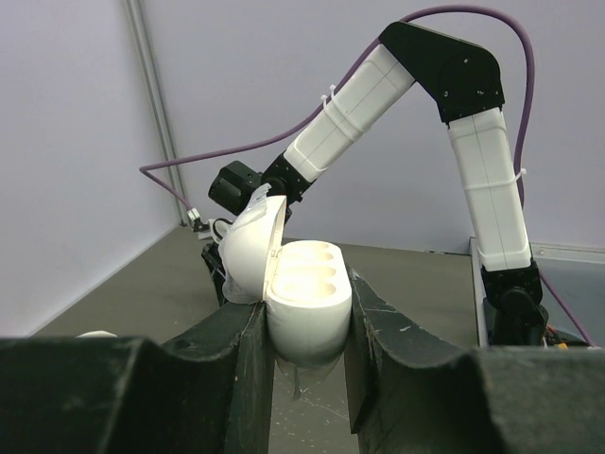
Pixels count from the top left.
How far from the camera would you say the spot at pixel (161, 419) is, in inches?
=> About 1.7 inches.
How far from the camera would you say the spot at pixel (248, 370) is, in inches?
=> About 2.9 inches.
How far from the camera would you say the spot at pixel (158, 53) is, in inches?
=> About 32.7 inches.
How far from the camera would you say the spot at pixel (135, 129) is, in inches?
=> About 33.0 inches.
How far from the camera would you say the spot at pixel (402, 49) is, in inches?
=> About 14.8 inches.
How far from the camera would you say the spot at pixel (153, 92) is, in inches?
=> About 33.8 inches.
